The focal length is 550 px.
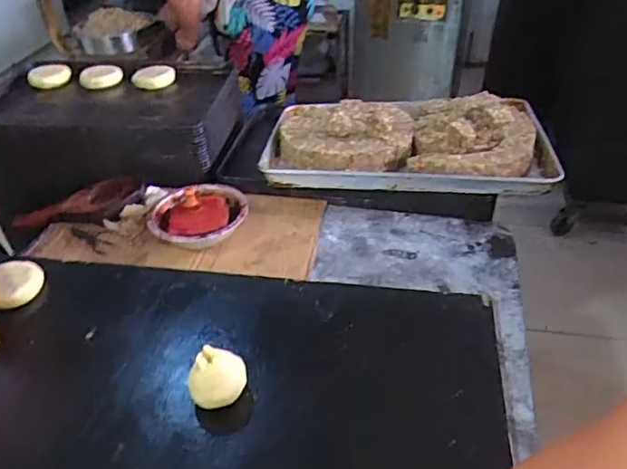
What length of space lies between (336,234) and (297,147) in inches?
10.03

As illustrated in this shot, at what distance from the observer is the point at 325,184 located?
1.136 metres

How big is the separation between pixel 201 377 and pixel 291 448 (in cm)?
14.8

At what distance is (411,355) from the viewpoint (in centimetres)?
81.9

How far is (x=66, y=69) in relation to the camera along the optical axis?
1418 mm

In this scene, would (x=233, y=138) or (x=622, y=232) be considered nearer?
(x=233, y=138)

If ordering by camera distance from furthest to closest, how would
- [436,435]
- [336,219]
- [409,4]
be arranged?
[409,4] → [336,219] → [436,435]

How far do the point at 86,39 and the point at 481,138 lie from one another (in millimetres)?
1546

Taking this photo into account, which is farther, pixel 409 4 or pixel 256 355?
pixel 409 4

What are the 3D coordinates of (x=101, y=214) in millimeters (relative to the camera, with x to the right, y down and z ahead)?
(-424, -41, 1106)

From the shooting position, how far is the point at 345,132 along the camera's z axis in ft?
4.067

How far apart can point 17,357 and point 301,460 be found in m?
0.475

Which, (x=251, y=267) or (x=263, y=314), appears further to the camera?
(x=251, y=267)

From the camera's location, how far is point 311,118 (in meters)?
1.380

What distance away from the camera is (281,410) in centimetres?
75.9

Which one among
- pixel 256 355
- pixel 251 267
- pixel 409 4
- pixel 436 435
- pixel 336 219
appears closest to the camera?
pixel 436 435

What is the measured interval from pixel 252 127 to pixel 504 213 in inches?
54.11

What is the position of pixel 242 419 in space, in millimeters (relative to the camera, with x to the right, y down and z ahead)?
(-97, 252, 748)

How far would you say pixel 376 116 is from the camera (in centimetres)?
126.4

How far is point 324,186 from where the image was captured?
44.89 inches

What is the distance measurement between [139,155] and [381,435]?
80.9 centimetres

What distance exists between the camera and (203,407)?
0.736 m

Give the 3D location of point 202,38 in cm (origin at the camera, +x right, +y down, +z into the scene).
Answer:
(-42.9, -75.8, 214.3)
